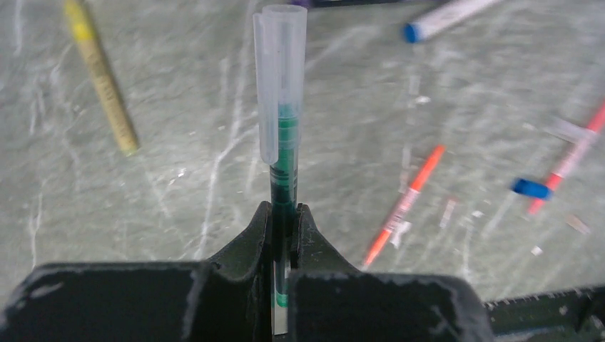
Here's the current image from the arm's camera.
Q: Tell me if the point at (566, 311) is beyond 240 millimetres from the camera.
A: Yes.
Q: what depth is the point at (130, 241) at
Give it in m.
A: 0.269 metres.
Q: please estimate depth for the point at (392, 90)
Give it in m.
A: 0.246 metres.
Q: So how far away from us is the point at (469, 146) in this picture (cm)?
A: 27.8 centimetres.
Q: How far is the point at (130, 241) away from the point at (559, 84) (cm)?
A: 39.9 centimetres.
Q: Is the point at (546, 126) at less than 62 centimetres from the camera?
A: Yes.
